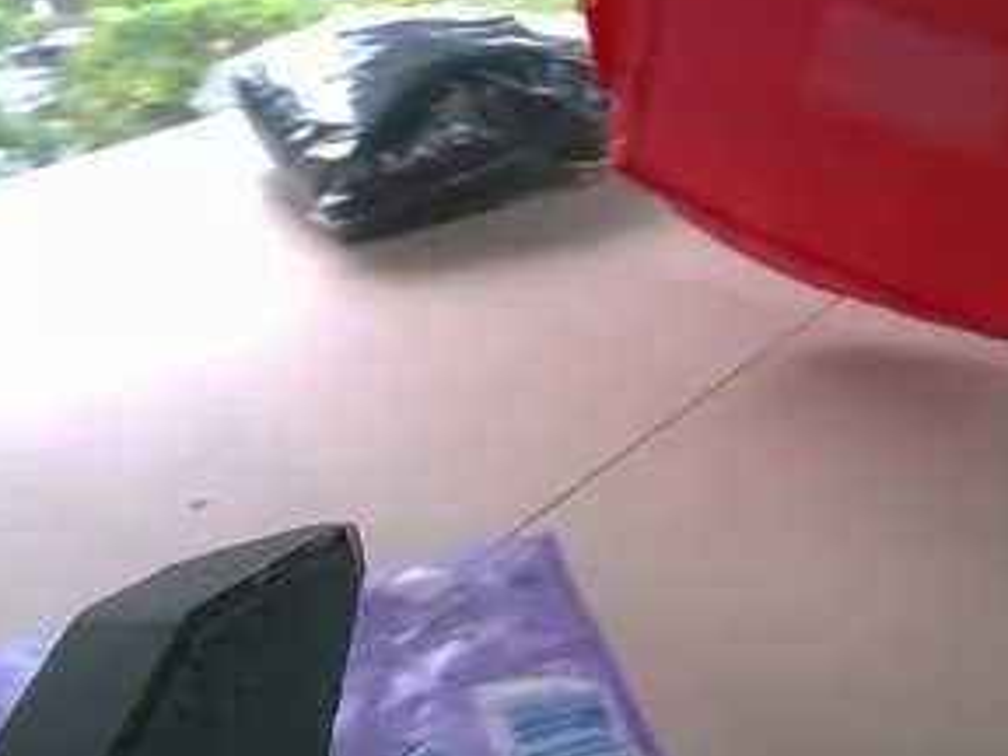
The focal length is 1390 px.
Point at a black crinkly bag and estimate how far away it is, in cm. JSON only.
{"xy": [425, 117], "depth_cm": 57.9}
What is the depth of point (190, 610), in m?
0.08
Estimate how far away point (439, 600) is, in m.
0.28
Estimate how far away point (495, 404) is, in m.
0.47
